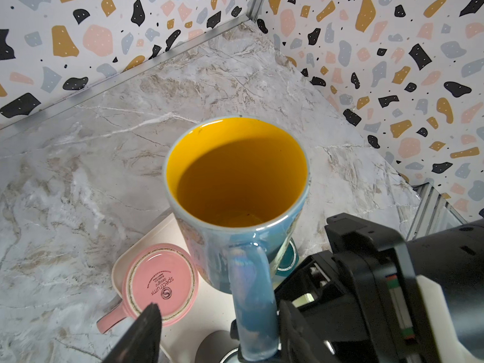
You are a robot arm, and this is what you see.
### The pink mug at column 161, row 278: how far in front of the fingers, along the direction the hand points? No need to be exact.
12 cm

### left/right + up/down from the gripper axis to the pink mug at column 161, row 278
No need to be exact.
Left by 7 cm / down by 10 cm

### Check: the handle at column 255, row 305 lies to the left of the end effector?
No

